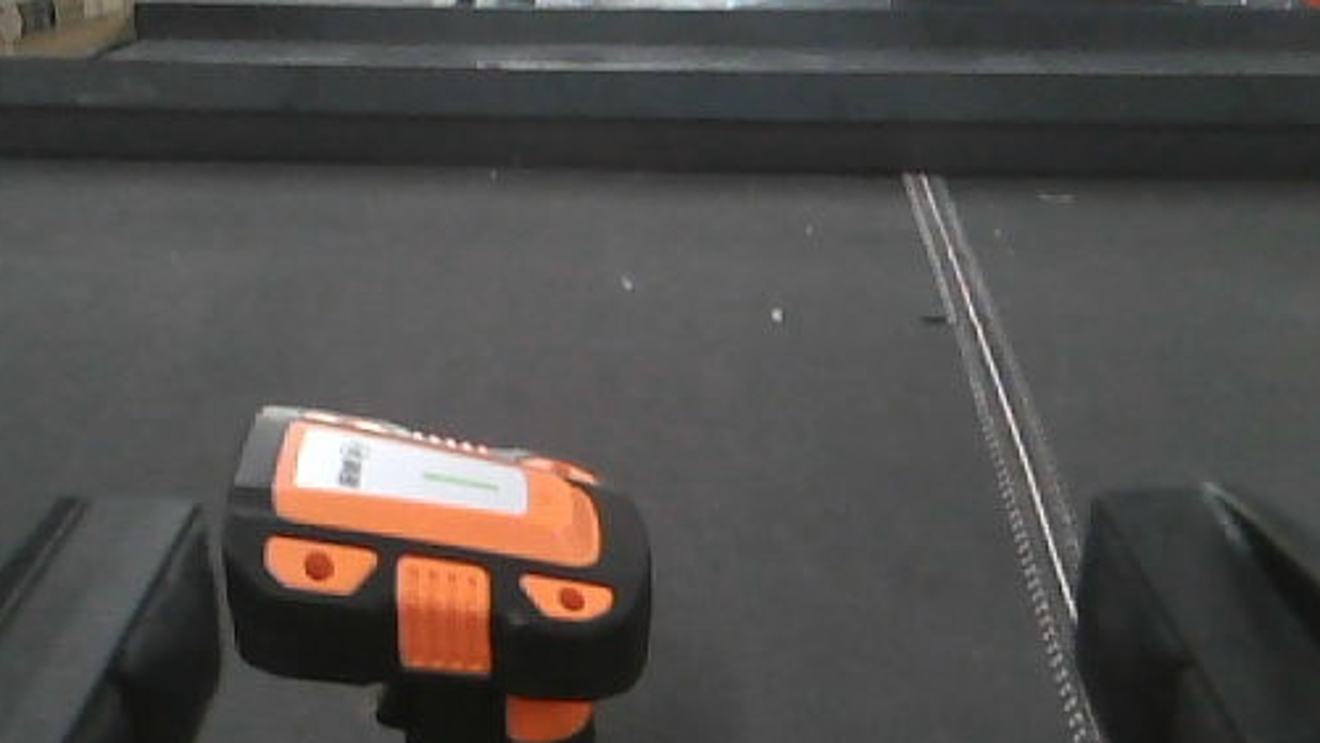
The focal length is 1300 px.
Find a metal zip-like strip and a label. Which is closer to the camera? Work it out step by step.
Metal zip-like strip: at (1036, 507), depth ≈ 58.2 cm
Label: at (333, 462), depth ≈ 30.8 cm
Compare the depths: 30.8 < 58.2
Closer: label
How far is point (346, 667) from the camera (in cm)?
29.0
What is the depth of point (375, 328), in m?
0.737
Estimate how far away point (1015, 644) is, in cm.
50.8
